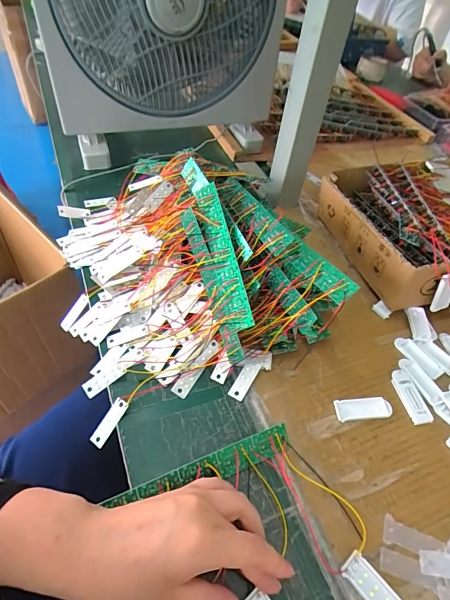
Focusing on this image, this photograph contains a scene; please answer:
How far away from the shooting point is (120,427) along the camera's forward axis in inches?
13.74

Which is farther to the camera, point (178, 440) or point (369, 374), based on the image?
point (369, 374)

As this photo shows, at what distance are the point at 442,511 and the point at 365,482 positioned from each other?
0.07m

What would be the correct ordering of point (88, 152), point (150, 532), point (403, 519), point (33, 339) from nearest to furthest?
1. point (150, 532)
2. point (403, 519)
3. point (88, 152)
4. point (33, 339)

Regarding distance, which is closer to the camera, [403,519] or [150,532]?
[150,532]

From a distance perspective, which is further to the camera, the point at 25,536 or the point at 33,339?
the point at 33,339

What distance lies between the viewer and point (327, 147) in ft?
2.45

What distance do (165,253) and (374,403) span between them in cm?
27.4

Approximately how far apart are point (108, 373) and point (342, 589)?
273mm

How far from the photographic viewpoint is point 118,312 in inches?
16.36

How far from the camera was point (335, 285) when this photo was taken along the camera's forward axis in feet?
1.16

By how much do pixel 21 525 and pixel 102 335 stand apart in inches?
7.89

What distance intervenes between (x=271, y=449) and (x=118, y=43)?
0.65m

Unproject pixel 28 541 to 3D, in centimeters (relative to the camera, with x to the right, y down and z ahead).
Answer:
(-12.6, 15.5, 23.6)

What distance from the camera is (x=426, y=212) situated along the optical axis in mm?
446

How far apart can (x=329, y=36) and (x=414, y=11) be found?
122.6 cm

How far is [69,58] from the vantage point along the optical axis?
1.893 feet

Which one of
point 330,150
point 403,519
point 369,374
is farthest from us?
point 330,150

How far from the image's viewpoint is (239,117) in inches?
27.03

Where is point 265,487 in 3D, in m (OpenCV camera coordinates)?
(0.036, 0.166, 0.325)

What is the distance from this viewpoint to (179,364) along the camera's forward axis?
38.6cm

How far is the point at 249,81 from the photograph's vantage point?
2.070 feet

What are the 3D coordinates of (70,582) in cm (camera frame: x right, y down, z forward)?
(-9.7, 17.6, 23.0)
